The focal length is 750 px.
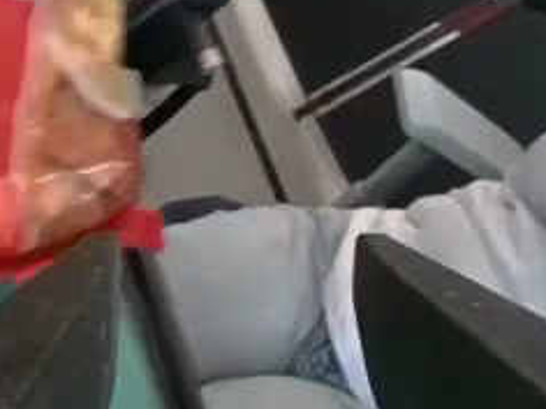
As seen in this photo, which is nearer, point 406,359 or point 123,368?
point 406,359

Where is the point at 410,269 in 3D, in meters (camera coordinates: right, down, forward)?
(0.016, 0.008, 0.095)

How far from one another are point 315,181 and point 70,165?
1955 millimetres

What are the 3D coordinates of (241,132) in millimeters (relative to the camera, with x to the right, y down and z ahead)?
(-85, -184, 1912)

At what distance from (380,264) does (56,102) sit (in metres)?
0.070

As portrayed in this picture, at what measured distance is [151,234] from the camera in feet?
0.571

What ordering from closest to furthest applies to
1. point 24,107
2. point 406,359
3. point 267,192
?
point 406,359 < point 24,107 < point 267,192

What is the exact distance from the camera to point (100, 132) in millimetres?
149

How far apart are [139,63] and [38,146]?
0.060 meters

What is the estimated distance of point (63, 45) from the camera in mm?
137

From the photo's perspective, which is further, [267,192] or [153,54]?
[267,192]

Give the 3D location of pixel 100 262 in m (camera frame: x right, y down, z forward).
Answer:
(-0.022, 0.007, 0.093)

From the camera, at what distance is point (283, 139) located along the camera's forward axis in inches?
80.66

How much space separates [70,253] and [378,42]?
210.0cm

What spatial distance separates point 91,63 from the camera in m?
0.144

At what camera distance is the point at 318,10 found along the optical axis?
7.311 feet

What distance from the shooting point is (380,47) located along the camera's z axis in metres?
2.122

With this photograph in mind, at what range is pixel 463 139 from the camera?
775mm

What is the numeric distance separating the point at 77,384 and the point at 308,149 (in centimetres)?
209.1

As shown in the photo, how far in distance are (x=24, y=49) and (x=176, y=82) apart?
0.216ft

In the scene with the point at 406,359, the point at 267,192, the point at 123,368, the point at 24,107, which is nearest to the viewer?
the point at 406,359

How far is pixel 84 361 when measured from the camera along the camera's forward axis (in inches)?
3.21

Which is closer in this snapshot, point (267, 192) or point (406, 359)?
point (406, 359)
